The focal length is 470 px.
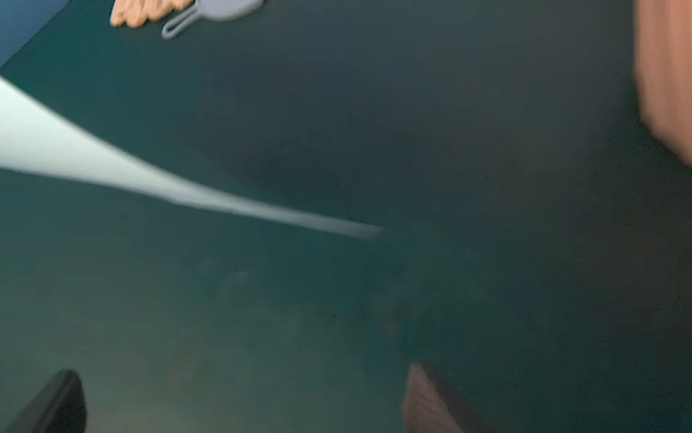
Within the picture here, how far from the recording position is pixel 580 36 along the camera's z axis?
40.5 centimetres

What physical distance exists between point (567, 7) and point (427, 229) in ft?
0.726

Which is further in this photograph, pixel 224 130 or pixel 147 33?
pixel 147 33

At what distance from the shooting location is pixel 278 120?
43.4cm

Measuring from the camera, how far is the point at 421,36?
444 millimetres

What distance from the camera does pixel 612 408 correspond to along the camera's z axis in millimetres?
289

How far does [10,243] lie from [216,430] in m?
0.304

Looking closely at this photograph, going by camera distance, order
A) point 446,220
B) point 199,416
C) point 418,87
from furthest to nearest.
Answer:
point 418,87 → point 446,220 → point 199,416

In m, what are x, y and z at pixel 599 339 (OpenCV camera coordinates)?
(0.131, 0.058, 0.305)

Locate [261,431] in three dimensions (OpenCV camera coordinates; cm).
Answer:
(-5.6, 12.4, 30.9)

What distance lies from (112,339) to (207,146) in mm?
184

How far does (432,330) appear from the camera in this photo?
1.051 ft

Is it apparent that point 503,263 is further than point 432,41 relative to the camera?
No

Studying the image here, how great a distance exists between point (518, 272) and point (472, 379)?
68 millimetres

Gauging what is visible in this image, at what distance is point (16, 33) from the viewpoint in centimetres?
64.2

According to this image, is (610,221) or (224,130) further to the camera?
(224,130)

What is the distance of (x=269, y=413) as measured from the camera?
0.313 metres

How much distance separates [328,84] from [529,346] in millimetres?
254

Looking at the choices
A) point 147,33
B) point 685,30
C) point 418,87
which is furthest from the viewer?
point 147,33

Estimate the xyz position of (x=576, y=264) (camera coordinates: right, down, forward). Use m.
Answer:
(0.131, 0.023, 0.325)

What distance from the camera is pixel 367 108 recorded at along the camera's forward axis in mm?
417

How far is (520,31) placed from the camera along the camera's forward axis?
42.0cm

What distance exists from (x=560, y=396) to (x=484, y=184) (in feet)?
0.421
